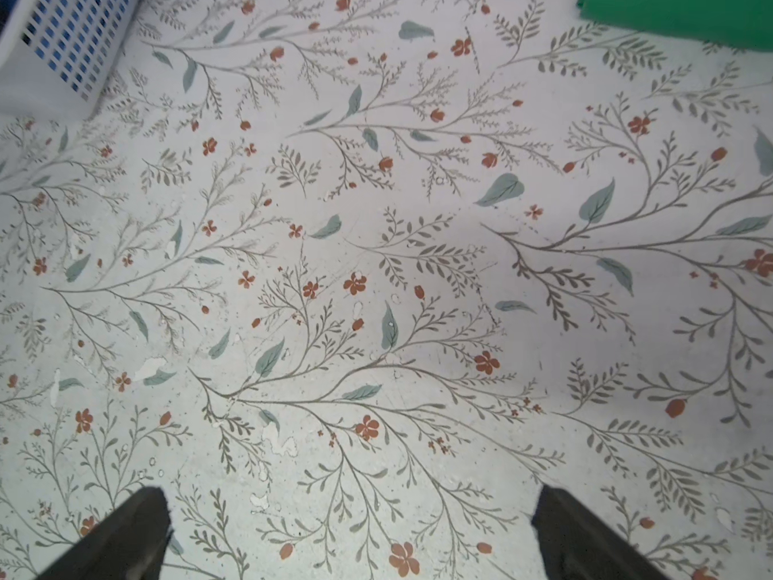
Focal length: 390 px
Is the white perforated basket near 42,74 located left of the jaws in this frame? yep
Considering only up and down in the image, which one takes the gripper toward the white perforated basket near 42,74? up
For a robot that picked up the white perforated basket near 42,74, which way would it carry it to reach the cloth near 432,246, left or right in the frame? right
To reach the white perforated basket near 42,74, which vertical direction in the picture must the cloth near 432,246 travel? up
Moving the gripper 8.1 centimetres ahead, are its fingertips carried past the cloth near 432,246? nope
